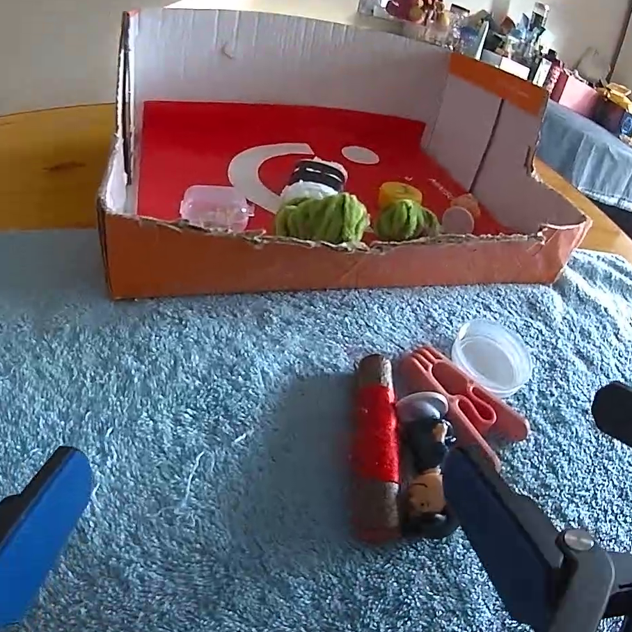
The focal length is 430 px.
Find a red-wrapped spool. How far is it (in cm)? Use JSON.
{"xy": [375, 452], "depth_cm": 13.3}
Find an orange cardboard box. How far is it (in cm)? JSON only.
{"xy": [479, 115], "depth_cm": 29.2}
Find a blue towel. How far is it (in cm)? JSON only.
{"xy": [213, 605], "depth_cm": 10.4}
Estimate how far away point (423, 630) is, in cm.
10.2
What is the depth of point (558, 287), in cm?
24.1
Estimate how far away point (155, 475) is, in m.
0.131
